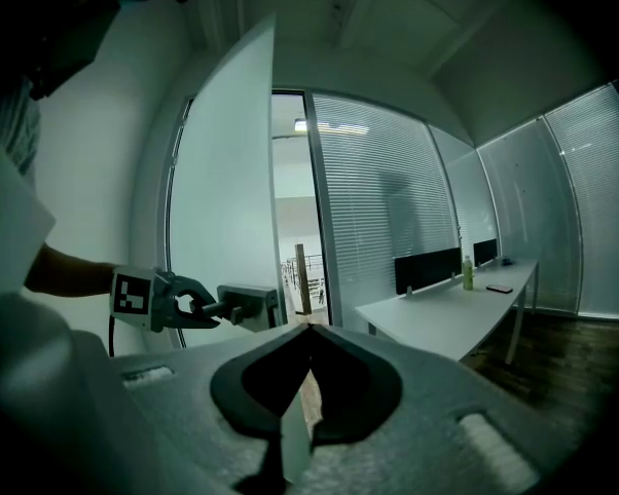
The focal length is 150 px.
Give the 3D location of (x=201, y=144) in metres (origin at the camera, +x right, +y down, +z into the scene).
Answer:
(-0.669, -0.632, 0.726)

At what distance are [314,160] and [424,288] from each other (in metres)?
1.09

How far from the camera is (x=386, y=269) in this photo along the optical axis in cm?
89.5

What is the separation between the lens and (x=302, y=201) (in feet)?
9.27

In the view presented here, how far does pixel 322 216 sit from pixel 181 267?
2.682 feet

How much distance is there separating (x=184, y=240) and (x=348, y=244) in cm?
90.6

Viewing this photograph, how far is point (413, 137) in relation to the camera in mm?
1013

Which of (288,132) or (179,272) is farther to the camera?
(288,132)

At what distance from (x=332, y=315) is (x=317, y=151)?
3.143 ft

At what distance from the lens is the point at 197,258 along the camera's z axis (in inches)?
28.12

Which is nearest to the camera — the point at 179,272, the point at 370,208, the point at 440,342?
the point at 440,342

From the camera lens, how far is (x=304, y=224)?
3.01 m

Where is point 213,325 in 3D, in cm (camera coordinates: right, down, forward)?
(-17.9, 14.5, 24.5)

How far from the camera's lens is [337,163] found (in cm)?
87.1

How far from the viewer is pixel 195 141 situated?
0.72m

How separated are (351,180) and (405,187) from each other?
0.44m

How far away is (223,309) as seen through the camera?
0.24 meters

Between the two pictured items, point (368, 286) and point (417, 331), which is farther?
point (368, 286)

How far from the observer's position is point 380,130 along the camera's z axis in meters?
0.95

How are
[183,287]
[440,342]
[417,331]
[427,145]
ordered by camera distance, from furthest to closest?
[427,145]
[417,331]
[440,342]
[183,287]

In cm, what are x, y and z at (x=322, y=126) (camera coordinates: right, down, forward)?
(8.4, -80.0, 86.3)

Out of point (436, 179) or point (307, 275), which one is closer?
point (436, 179)

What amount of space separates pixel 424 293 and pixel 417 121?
61.32 inches
